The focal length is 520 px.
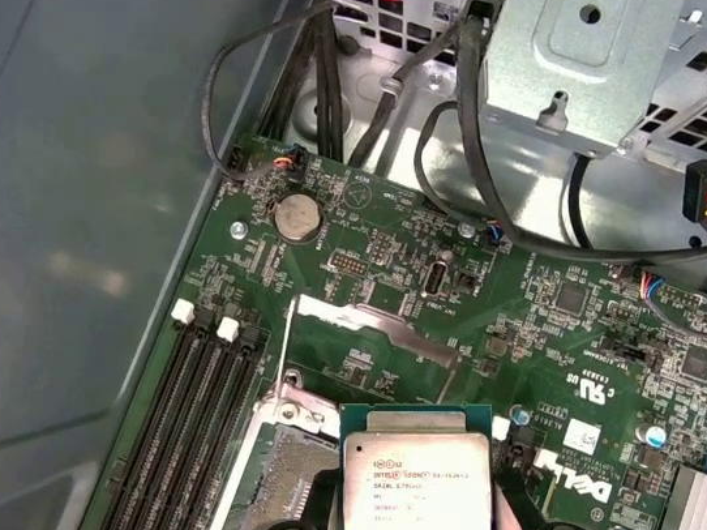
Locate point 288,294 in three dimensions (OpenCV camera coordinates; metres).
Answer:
(-0.028, 0.013, 0.227)

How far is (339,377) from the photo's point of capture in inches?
8.70

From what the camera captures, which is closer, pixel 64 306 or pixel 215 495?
pixel 64 306

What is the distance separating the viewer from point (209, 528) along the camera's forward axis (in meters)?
0.217

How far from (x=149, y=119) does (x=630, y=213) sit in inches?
8.08

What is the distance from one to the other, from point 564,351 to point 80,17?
203mm

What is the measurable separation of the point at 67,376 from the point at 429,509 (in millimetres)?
129

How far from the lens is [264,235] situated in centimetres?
23.1

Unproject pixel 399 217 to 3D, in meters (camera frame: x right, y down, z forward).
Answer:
(0.021, -0.021, 0.227)

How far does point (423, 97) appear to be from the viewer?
24.8 centimetres

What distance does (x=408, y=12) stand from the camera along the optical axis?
0.211 m

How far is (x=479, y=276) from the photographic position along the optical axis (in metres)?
0.221

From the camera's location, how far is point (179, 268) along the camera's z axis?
22.9cm

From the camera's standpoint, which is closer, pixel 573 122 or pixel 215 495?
pixel 573 122

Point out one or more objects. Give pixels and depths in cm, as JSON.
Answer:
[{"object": "silvery plate", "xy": [378, 327], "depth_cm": 22.2}, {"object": "grey case wall", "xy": [76, 212], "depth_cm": 15.6}, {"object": "cpu", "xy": [418, 498], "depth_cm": 14.5}, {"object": "green motherboard", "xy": [545, 340], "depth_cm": 21.5}]

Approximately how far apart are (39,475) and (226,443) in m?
0.067

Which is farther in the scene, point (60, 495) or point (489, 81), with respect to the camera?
point (60, 495)

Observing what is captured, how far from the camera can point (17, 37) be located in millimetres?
115
